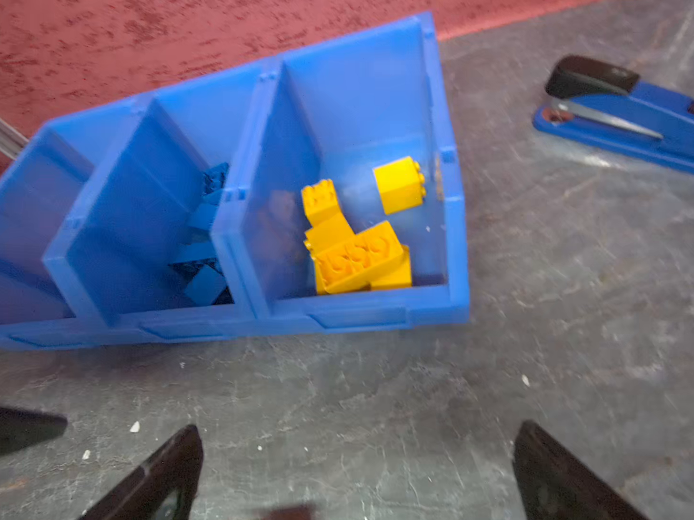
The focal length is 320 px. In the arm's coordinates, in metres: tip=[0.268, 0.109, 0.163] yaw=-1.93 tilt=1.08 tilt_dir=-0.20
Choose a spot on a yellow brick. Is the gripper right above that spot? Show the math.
Yellow brick: pixel (319, 196)
Spot straight below the gripper: (419, 475)
Offset right in the image ≈ -0.066 m
Offset up in the image ≈ 0.208 m
Image right, in the arm's axes = (cos(yaw), sin(yaw)) = (cos(-1.93), sin(-1.93)) = (-0.352, -0.936)
Image up, in the arm's axes = (-sin(yaw), cos(yaw)) = (0.936, -0.352)
Move = offset right × image right + offset up × image up = -0.066 × (-0.352, -0.936) + 0.208 × (0.936, -0.352) = (0.218, -0.011) m
Goal = tip + move = (0.268, 0.109) + (0.218, -0.011) = (0.486, 0.098) m
Length of the move = √(0.218² + (-0.011)²) = 0.218 m
Lined up (within 0.02 m)? 0.218 ≥ 0.02, so no
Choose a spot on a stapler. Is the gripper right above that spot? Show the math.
Stapler: pixel (605, 109)
Spot straight below the gripper: (419, 475)
Offset right in the image ≈ 0.191 m
Offset up in the image ≈ 0.252 m
Image right, in the arm's axes = (cos(yaw), sin(yaw)) = (cos(-1.93), sin(-1.93)) = (-0.352, -0.936)
Image up, in the arm's axes = (-sin(yaw), cos(yaw)) = (0.936, -0.352)
Move = offset right × image right + offset up × image up = 0.191 × (-0.352, -0.936) + 0.252 × (0.936, -0.352) = (0.169, -0.267) m
Goal = tip + move = (0.268, 0.109) + (0.169, -0.267) = (0.437, -0.158) m
Length of the move = √(0.169² + (-0.267)²) = 0.316 m
Lined up (within 0.02 m)? 0.316 ≥ 0.02, so no
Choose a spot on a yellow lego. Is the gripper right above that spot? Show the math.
Yellow lego: pixel (399, 177)
Spot straight below the gripper: (419, 475)
Offset right in the image ≈ 0.009 m, ignoring height (the point only appears left of the landing spot because of the viewpoint)
Offset up in the image ≈ 0.221 m
Image right, in the arm's axes = (cos(yaw), sin(yaw)) = (cos(-1.93), sin(-1.93)) = (-0.352, -0.936)
Image up, in the arm's axes = (-sin(yaw), cos(yaw)) = (0.936, -0.352)
Move = offset right × image right + offset up × image up = 0.009 × (-0.352, -0.936) + 0.221 × (0.936, -0.352) = (0.204, -0.086) m
Goal = tip + move = (0.268, 0.109) + (0.204, -0.086) = (0.472, 0.023) m
Length of the move = √(0.204² + (-0.086)²) = 0.221 m
Lined up (within 0.02 m)? 0.221 ≥ 0.02, so no
